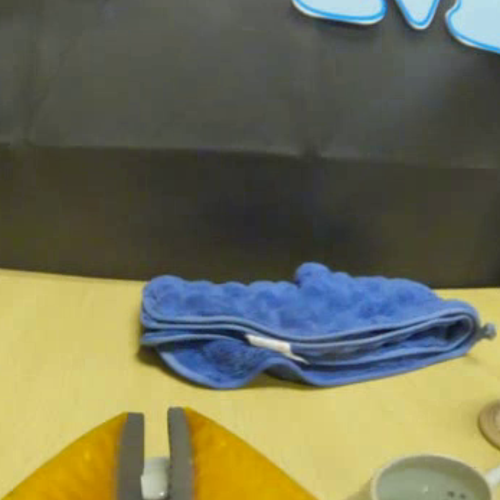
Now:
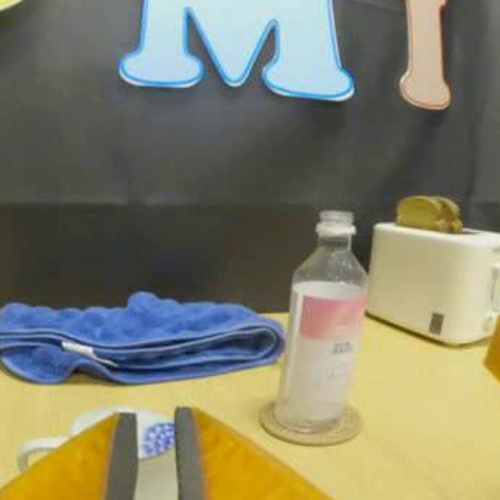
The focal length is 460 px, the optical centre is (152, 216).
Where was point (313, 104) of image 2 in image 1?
[495, 59]
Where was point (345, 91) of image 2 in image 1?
out of view
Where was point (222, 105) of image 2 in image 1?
[404, 50]
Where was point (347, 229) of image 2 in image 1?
out of view
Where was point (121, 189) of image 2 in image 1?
[294, 139]
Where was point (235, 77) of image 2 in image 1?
[419, 18]
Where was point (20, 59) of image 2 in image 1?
out of view
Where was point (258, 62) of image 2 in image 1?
[441, 5]
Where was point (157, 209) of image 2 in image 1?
[333, 165]
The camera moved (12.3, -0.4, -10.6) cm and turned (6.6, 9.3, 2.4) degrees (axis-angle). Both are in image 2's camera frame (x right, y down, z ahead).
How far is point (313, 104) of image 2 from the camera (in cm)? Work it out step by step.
Match in image 1: (495, 59)
Lens distortion: too large to triangulate
Depth: about 68.7 cm
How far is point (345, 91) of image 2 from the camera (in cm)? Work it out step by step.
Match in image 1: out of view, so can't triangulate
Depth: about 68.0 cm
